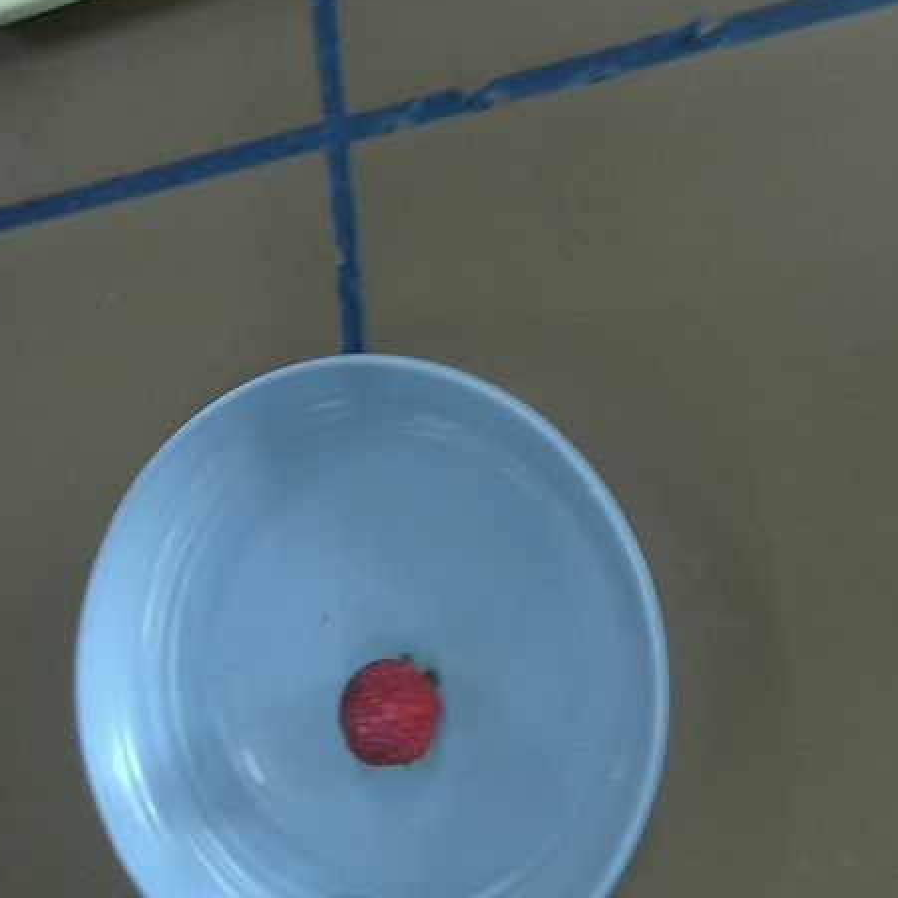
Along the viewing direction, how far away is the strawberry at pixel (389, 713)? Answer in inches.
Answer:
11.2 inches
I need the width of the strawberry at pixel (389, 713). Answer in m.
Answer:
0.031 meters
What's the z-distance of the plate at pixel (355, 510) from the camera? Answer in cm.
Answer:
30.8 centimeters
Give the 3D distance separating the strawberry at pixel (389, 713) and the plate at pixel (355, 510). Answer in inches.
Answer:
2.6 inches
